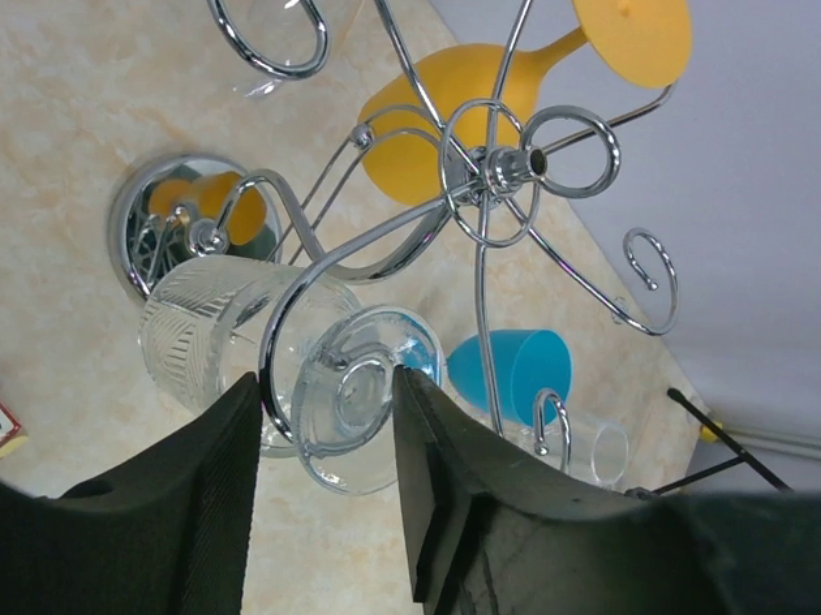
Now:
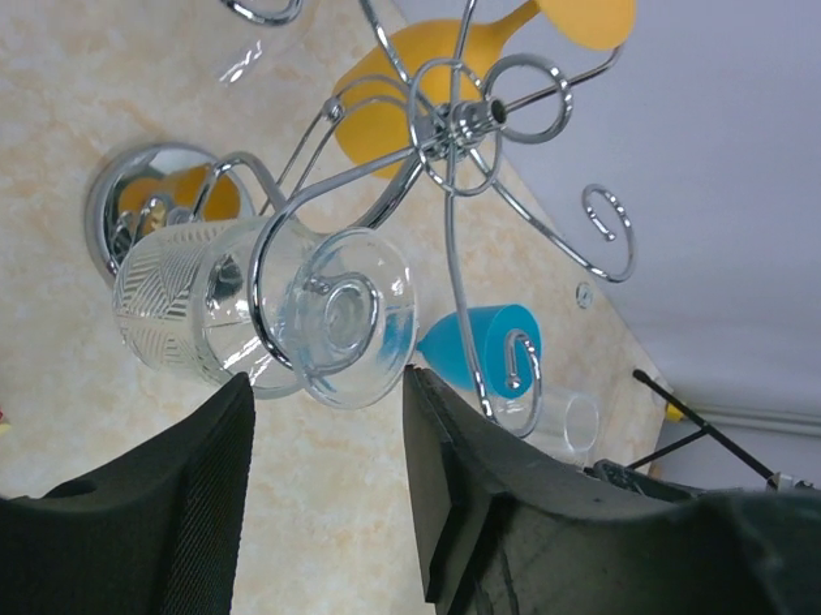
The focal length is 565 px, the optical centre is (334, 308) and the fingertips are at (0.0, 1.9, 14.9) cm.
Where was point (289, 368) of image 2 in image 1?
[293, 444]
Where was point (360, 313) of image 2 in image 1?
[379, 390]
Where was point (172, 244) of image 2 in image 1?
[199, 279]
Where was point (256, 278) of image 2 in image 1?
[270, 344]
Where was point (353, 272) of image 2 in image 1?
[375, 343]
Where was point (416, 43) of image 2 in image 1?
[452, 69]
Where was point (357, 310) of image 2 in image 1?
[377, 388]
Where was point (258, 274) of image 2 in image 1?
[273, 341]
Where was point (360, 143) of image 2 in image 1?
[388, 172]
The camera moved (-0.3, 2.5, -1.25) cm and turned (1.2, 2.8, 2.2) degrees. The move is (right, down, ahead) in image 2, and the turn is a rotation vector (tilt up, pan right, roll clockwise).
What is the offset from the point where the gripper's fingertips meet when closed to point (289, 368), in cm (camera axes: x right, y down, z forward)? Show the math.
Same point in image 1: (293, 444)
Lens distortion: small
With the camera's turn undone = (293, 444) rotated by (-1.2, -2.8, -2.2) degrees = (270, 459)
Disparity in y = 459 - 368 = 91 px
Pixels from centre = 459 - 308 = 151 px
Depth = (focal length × move down - pixels from centre × move ahead) / disparity = (565 × 2.5 - 151 × (-1.25)) / 91 = (1412.5 - (-188.75)) / 91 = 1601.25 / 91 = 17.6 cm
Right of the camera = (x - centre x) × depth / focal length = (289 - 334) × 17.6 / 565 = -1.4 cm
Down from the camera = (y - centre y) × depth / focal length = (368 - 308) × 17.6 / 565 = 1.9 cm
Offset = (right, down, depth) - fingertips = (-1.4, 1.9, 17.6) - (0.0, 1.9, 14.9) = (-1.4, 0.0, 2.7) cm
Between the fingers? no
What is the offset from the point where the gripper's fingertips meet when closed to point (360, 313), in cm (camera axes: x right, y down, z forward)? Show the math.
Same point in image 1: (379, 390)
Lens distortion: small
With the camera's turn undone = (379, 390) rotated by (-1.2, -2.8, -2.2) degrees = (355, 401)
Disparity in y = 401 - 313 = 88 px
Pixels from centre = 401 - 308 = 93 px
Depth = (focal length × move down - pixels from centre × move ahead) / disparity = (565 × 2.5 - 93 × (-1.25)) / 88 = (1412.5 - (-116.25)) / 88 = 1528.75 / 88 = 17.4 cm
Right of the camera = (x - centre x) × depth / focal length = (360 - 334) × 17.4 / 565 = 0.8 cm
Down from the camera = (y - centre y) × depth / focal length = (313 - 308) × 17.4 / 565 = 0.2 cm
Offset = (right, down, depth) - fingertips = (0.8, 0.2, 17.4) - (0.0, 1.9, 14.9) = (0.8, -1.7, 2.5) cm
Between the fingers? no
